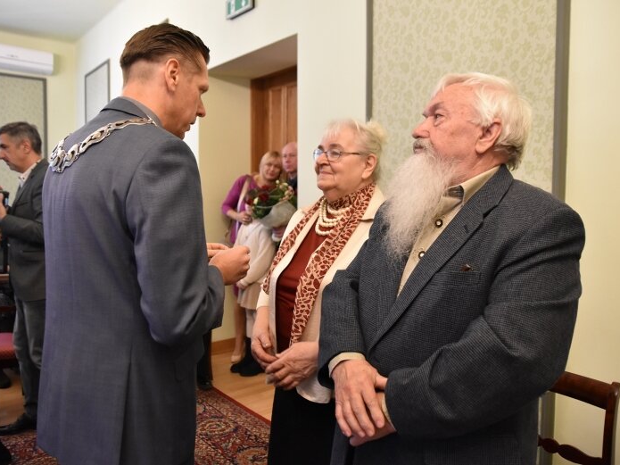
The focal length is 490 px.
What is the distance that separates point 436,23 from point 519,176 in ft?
2.71

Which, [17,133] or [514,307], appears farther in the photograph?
[17,133]

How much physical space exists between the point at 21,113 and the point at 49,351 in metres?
6.28

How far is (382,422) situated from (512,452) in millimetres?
270

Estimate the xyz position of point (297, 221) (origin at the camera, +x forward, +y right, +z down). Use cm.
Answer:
(207, -5, -4)

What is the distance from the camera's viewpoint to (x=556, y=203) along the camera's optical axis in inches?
40.0

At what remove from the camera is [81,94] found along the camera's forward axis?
6.56m

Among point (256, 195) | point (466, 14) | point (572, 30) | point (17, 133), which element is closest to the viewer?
point (572, 30)

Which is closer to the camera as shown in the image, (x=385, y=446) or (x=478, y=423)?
(x=478, y=423)

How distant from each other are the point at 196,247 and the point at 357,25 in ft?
6.52

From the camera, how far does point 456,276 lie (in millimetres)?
1044

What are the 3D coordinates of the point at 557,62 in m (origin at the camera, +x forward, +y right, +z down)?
(1.82, 0.91, -0.63)

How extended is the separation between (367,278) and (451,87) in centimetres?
54

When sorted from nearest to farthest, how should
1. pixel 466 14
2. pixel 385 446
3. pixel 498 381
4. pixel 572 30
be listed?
pixel 498 381 < pixel 385 446 < pixel 572 30 < pixel 466 14

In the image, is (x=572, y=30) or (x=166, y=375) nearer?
(x=166, y=375)

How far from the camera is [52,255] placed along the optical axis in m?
1.24

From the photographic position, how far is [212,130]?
4199 mm

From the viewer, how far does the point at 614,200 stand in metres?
1.72

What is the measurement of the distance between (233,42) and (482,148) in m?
2.95

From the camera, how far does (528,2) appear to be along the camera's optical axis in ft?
6.27

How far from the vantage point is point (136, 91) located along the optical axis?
1309mm

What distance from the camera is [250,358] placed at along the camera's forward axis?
3.99 meters

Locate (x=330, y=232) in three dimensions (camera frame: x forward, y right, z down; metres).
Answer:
(1.82, 0.08, 0.00)
